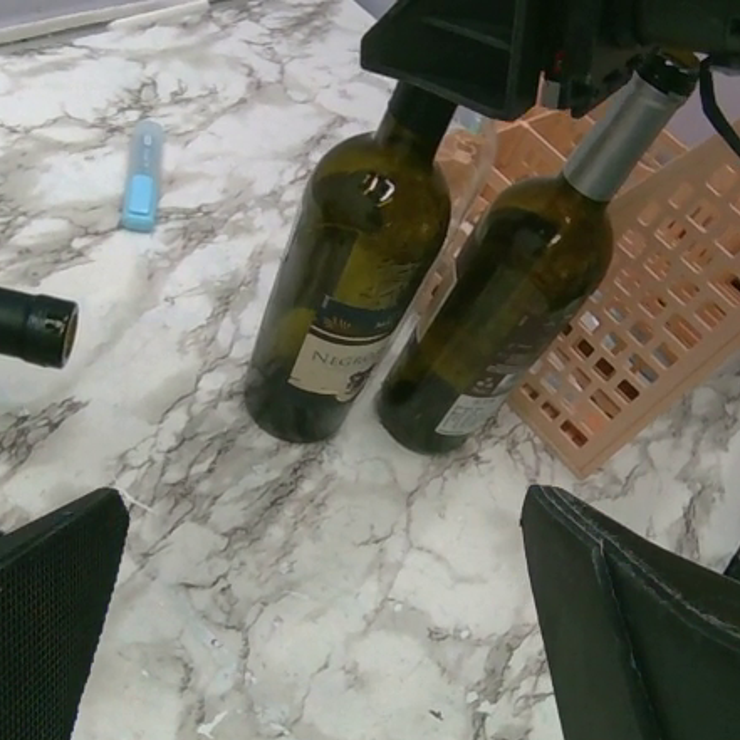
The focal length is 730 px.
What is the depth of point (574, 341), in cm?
50.1
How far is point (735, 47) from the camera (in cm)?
21.3
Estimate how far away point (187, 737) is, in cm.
37.4
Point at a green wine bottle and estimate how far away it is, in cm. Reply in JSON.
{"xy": [536, 255], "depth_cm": 36.9}
